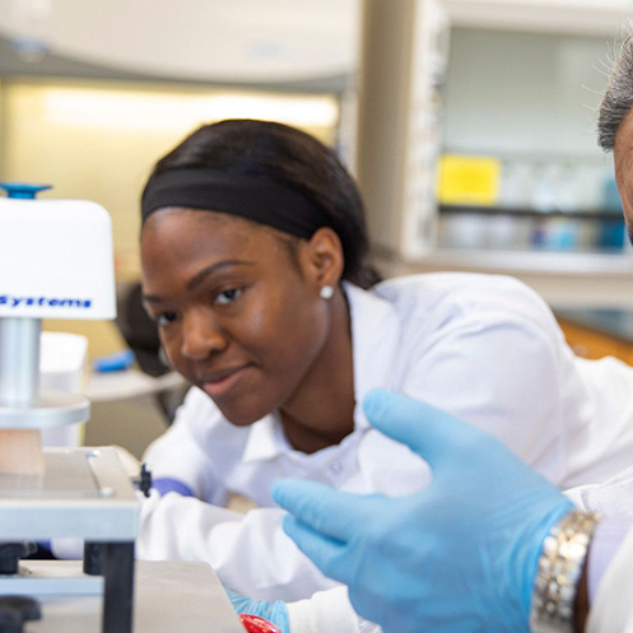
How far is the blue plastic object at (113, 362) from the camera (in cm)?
251.8
